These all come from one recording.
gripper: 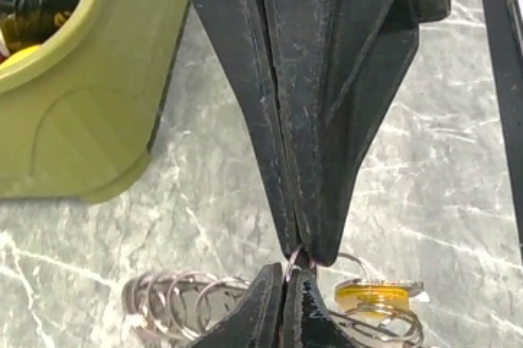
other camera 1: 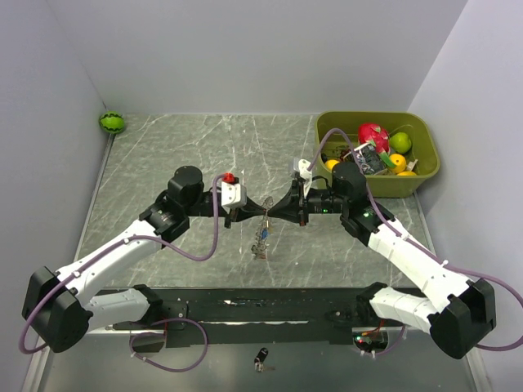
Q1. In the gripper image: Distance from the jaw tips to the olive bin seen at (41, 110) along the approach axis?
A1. Along the gripper's pointing direction, the olive bin seen at (41, 110) lies ahead of the fingertips by 212 mm.

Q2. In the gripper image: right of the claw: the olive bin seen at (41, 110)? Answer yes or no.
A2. No

